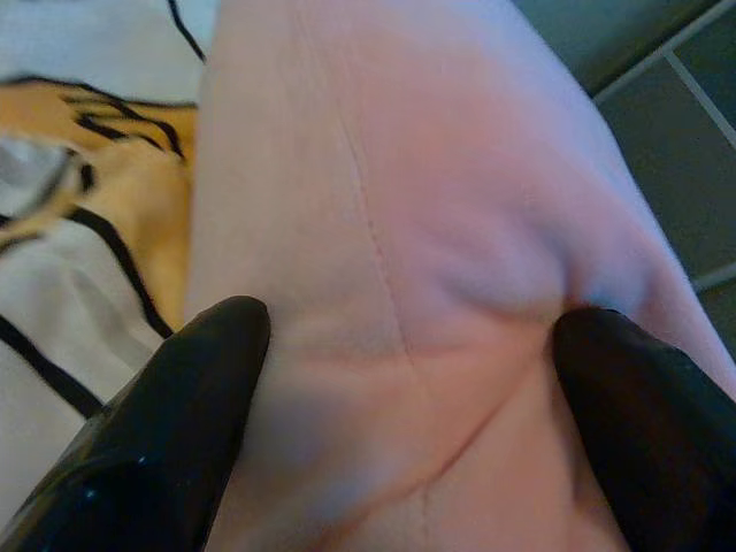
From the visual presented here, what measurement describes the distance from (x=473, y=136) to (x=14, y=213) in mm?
161

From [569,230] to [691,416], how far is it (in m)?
0.040

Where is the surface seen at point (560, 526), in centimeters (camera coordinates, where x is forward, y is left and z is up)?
(7.7, -3.1, -4.1)

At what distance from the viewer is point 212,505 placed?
67mm

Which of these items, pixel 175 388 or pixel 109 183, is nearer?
pixel 175 388

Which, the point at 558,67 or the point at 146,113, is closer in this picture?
the point at 558,67

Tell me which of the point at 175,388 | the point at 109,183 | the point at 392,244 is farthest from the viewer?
the point at 109,183

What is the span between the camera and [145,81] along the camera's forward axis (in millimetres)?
258

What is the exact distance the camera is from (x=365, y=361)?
0.086 metres

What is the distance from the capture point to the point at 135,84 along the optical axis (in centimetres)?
25.2

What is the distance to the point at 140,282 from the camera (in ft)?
0.538

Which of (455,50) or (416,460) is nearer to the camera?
(416,460)

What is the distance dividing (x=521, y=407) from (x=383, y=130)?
63 millimetres

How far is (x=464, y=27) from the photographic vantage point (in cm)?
11.5

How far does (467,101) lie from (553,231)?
0.035 meters

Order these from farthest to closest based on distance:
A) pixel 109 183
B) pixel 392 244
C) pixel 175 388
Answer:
1. pixel 109 183
2. pixel 392 244
3. pixel 175 388

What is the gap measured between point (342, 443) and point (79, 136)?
0.192 m

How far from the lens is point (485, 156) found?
96mm

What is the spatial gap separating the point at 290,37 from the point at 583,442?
0.118 metres

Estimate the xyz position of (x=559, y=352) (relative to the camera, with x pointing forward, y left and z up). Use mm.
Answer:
(93, -37, -15)

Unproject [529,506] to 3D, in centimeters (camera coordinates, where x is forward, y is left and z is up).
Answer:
(7.7, -2.6, -3.9)

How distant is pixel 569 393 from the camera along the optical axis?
9.0 cm

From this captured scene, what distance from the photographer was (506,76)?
0.354 ft
